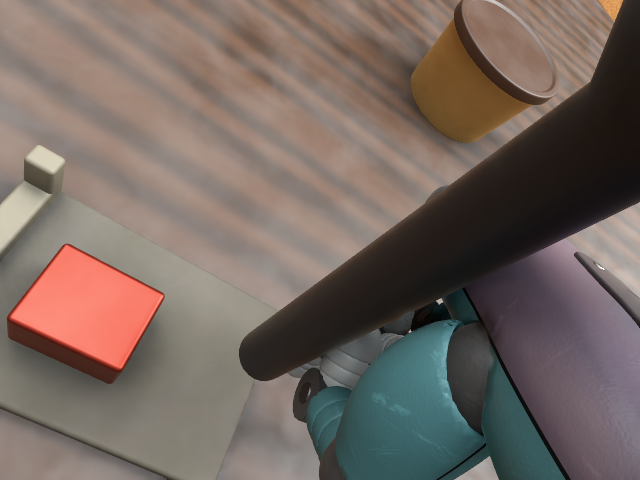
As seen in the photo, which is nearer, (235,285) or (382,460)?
(382,460)

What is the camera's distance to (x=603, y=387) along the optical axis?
2.85 inches

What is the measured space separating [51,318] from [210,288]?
0.252ft

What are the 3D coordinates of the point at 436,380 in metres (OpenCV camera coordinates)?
(0.023, 0.027, 0.094)

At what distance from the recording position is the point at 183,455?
200 millimetres

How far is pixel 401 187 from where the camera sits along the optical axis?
353 mm

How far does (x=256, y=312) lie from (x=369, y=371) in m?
0.142

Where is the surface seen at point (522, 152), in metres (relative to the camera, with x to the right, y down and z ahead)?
(0.033, -0.014, 0.079)

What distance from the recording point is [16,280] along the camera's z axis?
19.7cm

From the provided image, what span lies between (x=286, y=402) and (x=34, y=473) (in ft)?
0.356

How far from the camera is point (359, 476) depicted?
0.355ft

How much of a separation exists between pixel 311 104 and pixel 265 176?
0.264 ft

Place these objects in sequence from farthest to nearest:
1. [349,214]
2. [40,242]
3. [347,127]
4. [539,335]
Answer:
[347,127] > [349,214] > [40,242] > [539,335]

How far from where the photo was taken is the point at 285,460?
0.745 feet

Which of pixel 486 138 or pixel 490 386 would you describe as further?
pixel 486 138

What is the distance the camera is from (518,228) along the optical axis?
0.083 m

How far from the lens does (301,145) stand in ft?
1.054

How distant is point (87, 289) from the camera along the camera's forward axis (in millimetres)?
184

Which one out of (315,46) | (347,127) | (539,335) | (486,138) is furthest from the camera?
(486,138)

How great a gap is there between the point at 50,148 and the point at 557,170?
237 millimetres

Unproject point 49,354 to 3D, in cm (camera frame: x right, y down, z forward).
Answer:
(-10.5, 4.4, 18.6)

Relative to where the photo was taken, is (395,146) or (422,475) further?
(395,146)

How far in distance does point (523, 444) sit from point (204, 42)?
1.022 ft
